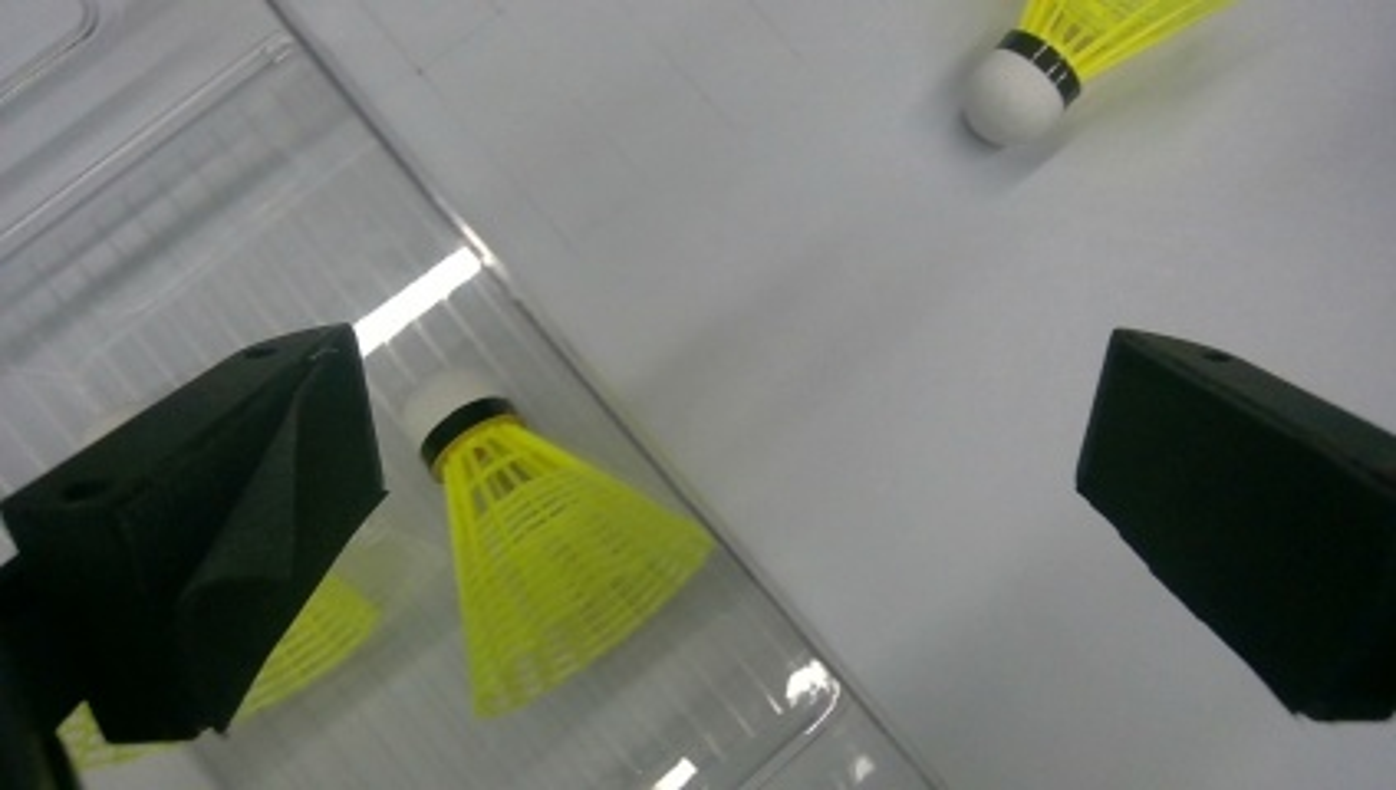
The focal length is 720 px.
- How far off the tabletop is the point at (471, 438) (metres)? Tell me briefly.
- Relative to the tabletop, the height of the point at (471, 438) is 0.030 meters.
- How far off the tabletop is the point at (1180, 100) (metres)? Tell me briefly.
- The point at (1180, 100) is 0.000 meters above the tabletop.
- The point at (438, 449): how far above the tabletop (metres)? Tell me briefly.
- Relative to the tabletop, the height of the point at (438, 449) is 0.030 meters.
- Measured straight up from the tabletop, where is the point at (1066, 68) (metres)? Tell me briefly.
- Relative to the tabletop, the height of the point at (1066, 68) is 0.027 meters.
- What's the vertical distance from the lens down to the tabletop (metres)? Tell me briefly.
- The camera is 0.204 meters above the tabletop.
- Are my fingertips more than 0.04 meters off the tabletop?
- Yes
